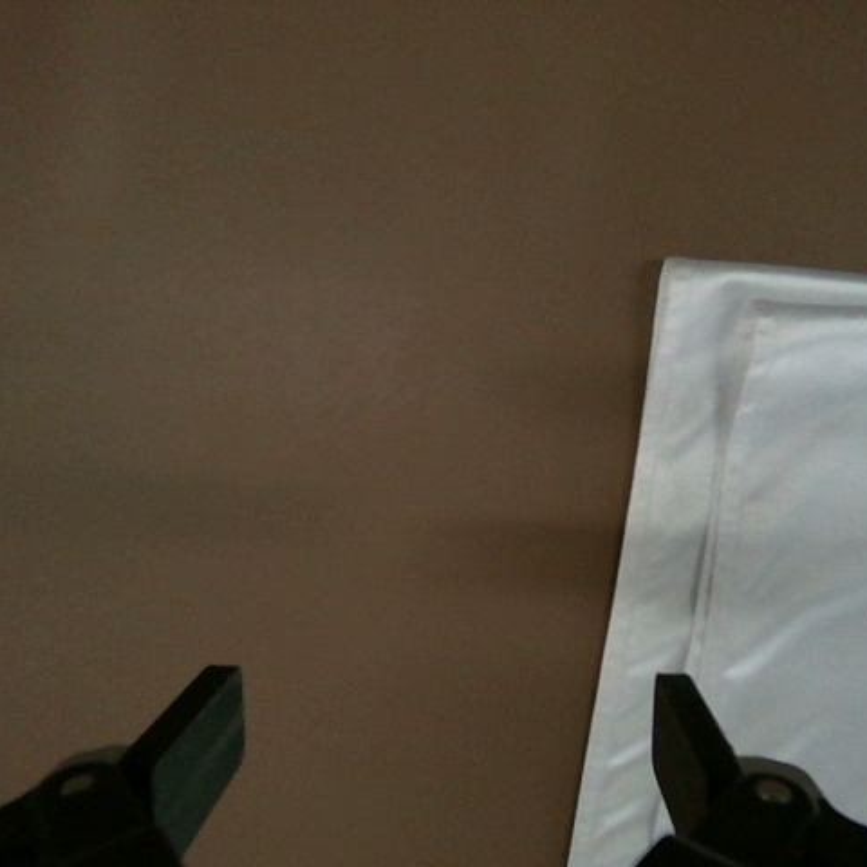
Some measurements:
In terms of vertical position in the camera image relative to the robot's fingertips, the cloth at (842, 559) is further up.
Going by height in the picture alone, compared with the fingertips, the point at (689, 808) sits lower.
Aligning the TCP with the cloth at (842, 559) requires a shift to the right.
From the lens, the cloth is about 340 mm away.
